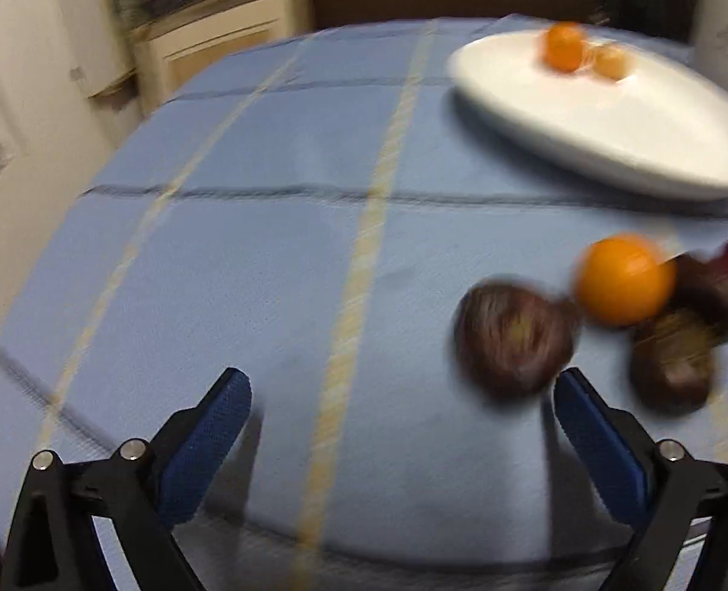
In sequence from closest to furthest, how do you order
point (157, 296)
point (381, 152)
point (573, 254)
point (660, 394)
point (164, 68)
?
point (660, 394), point (573, 254), point (157, 296), point (381, 152), point (164, 68)

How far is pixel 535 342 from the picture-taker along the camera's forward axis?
0.358 ft

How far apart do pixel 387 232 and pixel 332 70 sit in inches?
9.99

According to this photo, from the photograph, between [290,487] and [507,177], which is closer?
[290,487]

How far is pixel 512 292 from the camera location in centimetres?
11.9

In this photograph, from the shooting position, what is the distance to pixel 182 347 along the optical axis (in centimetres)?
15.9

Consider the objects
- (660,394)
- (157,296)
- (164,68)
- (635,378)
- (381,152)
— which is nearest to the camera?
(660,394)

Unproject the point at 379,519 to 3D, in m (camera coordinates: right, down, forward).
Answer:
(0.003, 0.074, 0.106)

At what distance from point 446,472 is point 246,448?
7.3 centimetres

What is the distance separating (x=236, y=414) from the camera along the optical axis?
108 mm

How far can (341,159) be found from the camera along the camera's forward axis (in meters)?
0.222

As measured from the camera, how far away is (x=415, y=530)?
10.2 centimetres

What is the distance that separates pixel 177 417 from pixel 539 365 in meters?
0.108

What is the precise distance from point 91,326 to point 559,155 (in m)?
0.279

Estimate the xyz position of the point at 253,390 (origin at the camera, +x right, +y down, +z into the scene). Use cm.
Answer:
(-4.5, 3.8, 14.1)

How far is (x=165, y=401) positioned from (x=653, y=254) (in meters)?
0.208

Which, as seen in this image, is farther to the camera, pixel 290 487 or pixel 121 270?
pixel 121 270

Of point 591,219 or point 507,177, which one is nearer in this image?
point 591,219

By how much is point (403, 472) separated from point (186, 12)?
1.316 meters

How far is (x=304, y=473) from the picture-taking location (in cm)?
11.9

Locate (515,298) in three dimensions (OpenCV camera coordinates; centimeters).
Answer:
(5.1, 0.1, 11.8)

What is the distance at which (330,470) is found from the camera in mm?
119

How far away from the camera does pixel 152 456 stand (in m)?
0.070
